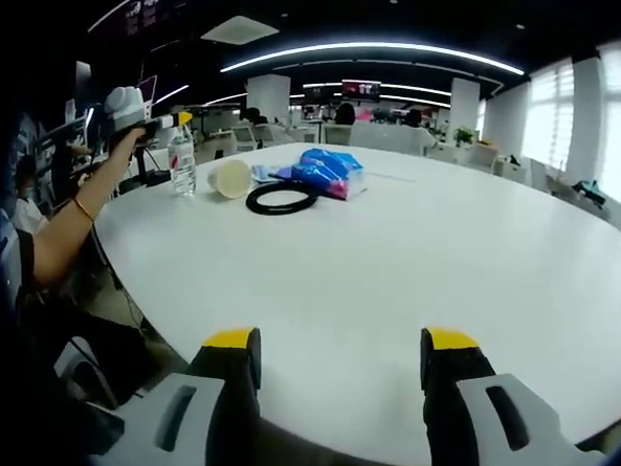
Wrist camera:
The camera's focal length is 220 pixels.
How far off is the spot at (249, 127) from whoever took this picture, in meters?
3.16

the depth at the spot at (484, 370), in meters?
0.05

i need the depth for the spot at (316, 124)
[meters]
3.78

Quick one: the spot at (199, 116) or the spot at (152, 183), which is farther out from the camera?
spot at (199, 116)

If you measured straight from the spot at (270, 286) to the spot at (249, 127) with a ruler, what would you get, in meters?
3.55

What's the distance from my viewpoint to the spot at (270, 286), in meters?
0.20

